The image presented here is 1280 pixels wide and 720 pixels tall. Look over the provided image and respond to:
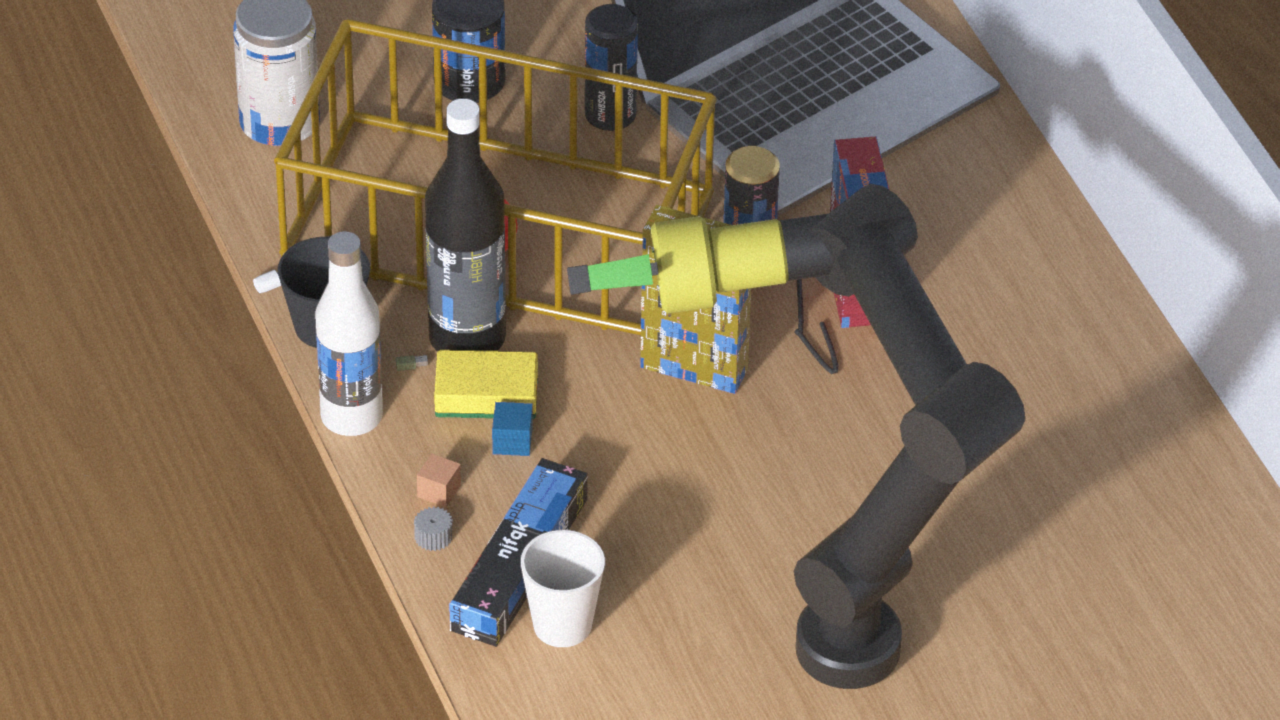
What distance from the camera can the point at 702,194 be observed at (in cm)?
495.1

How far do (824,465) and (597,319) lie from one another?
0.28 meters

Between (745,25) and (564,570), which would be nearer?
(564,570)

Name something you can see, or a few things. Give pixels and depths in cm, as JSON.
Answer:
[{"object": "cup", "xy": [562, 585], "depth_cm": 456.9}]

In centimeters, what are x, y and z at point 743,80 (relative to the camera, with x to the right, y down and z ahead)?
(10.7, -28.8, 506.8)

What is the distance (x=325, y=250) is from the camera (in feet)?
15.80

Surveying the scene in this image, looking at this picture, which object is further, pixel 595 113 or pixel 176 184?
pixel 176 184

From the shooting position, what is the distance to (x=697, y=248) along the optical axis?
14.761 ft

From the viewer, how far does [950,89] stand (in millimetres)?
5064

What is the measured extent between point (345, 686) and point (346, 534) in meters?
0.23

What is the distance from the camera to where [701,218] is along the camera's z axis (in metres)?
4.53

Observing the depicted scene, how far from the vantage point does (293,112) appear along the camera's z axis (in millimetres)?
4975

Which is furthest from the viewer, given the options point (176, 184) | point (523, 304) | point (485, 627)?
point (176, 184)

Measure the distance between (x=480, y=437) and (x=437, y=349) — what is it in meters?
0.12

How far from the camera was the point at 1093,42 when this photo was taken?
4840 millimetres

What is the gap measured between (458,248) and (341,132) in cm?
36.4

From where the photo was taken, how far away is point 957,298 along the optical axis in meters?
4.87

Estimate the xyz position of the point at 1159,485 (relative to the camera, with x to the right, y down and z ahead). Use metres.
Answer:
(0.496, 0.120, 4.699)
